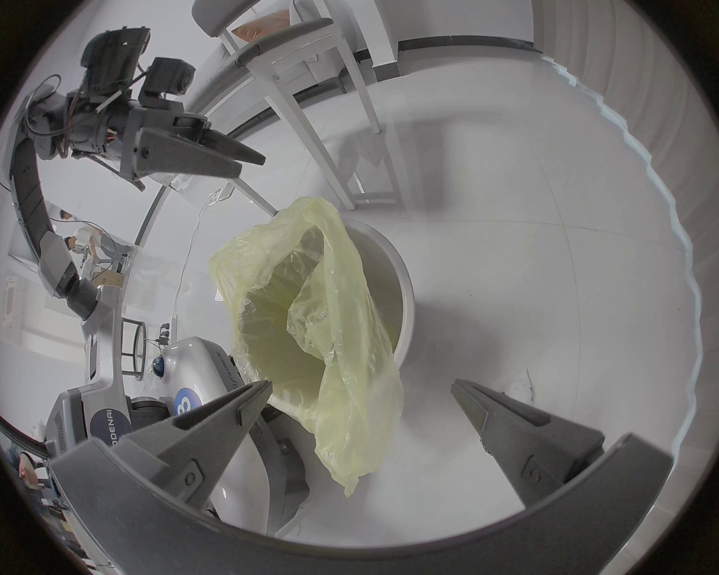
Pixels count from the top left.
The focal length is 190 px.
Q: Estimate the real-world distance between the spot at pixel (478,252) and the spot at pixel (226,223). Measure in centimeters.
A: It's about 101.1 cm.
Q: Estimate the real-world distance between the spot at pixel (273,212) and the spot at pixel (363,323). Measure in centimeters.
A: It's about 71.3 cm.
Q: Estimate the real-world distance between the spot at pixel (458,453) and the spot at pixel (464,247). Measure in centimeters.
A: It's about 42.6 cm.
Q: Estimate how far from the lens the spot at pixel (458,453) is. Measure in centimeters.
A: Roughly 27.9 cm from the viewpoint.
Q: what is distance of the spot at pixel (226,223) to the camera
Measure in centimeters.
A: Looks like 79.5 cm.
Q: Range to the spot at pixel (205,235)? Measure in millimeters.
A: The depth is 864 mm.
